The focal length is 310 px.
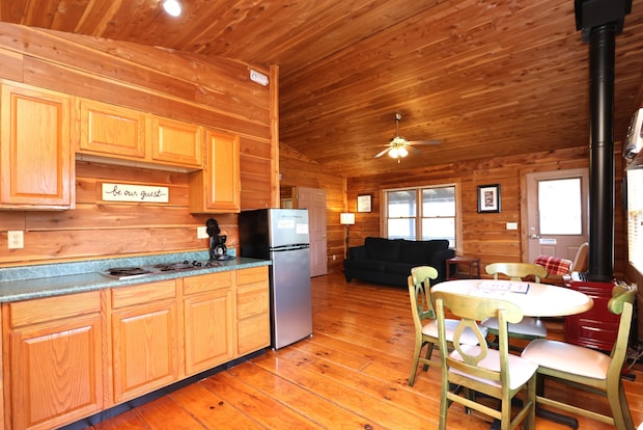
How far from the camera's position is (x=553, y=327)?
354cm

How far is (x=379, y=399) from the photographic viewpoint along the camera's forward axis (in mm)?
2207

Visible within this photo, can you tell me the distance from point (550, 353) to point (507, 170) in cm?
470

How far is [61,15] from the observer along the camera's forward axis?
2.17m

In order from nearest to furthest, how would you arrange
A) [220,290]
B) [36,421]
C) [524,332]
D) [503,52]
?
[36,421] → [524,332] → [220,290] → [503,52]

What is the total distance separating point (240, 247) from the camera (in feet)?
11.3

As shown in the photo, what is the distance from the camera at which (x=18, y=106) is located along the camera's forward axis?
193 centimetres

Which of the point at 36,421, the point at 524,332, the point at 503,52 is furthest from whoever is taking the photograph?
the point at 503,52

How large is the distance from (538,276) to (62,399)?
3.57 m

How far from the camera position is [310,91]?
4653mm

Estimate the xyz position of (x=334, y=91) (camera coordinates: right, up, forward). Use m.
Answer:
(0.19, 1.77, 4.54)

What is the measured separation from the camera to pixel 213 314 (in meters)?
2.57

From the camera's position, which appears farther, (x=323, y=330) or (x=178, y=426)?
(x=323, y=330)

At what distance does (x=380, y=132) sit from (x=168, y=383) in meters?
4.73

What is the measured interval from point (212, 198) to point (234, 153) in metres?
0.50

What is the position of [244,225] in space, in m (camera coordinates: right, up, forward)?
(-0.82, -0.12, 3.37)

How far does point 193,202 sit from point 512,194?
17.8 feet

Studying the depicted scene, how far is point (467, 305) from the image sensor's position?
1.63 meters

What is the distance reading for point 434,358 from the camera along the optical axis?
2.80m

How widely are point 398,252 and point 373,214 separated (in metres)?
1.55

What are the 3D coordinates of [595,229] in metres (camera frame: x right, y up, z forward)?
(2.46, -0.13, 2.80)

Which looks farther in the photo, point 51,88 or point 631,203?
point 631,203

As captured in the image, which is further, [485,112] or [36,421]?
[485,112]
